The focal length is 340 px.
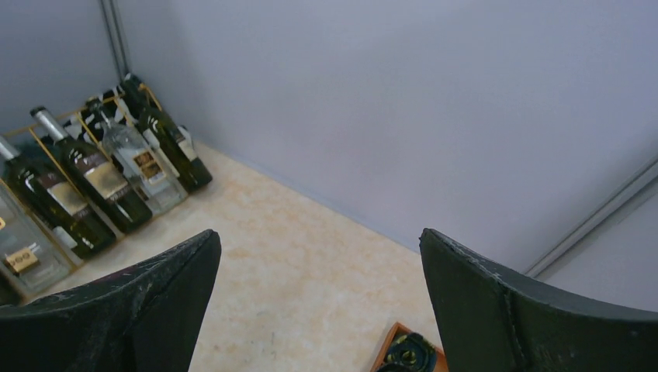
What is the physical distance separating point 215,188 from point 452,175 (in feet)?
1.924

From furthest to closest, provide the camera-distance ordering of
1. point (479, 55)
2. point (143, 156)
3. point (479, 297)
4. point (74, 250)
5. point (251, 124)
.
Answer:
point (251, 124) > point (143, 156) > point (74, 250) > point (479, 55) > point (479, 297)

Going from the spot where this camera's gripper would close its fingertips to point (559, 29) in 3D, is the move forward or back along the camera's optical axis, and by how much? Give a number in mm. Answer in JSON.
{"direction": "forward", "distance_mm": 348}

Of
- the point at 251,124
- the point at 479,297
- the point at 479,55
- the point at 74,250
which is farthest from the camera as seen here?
the point at 251,124

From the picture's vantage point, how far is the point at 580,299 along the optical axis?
7.4 cm

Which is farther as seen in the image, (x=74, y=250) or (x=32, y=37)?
(x=32, y=37)

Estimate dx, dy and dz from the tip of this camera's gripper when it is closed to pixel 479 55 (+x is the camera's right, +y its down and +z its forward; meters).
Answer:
(0.258, -0.246, 0.416)

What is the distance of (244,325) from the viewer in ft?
2.129

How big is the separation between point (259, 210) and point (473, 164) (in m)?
0.515

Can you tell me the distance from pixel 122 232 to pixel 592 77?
0.908 metres

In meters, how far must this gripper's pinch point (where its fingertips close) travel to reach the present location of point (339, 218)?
0.747

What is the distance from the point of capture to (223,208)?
33.10 inches

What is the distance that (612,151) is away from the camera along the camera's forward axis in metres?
0.556

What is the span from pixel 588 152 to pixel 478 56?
25.4 cm

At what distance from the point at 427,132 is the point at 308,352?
49.4 centimetres

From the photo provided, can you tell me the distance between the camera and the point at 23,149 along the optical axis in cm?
62.2

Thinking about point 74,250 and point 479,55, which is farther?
point 74,250

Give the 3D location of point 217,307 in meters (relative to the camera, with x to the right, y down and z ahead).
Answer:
(-0.222, 0.236, 0.664)

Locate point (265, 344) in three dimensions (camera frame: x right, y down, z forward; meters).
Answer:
(-0.120, 0.296, 0.632)

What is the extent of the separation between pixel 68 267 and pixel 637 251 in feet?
3.234

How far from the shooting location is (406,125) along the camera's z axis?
0.698 metres

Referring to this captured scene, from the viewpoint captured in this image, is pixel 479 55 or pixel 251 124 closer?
pixel 479 55

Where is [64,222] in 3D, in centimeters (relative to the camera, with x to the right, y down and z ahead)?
(-48.9, 6.2, 61.2)

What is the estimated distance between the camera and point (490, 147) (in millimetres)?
647

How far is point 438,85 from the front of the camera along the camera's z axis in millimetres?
623

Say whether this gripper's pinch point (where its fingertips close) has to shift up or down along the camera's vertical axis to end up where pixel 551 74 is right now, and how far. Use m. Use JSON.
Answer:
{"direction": "up", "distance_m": 0.204}

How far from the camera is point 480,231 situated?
30.20 inches
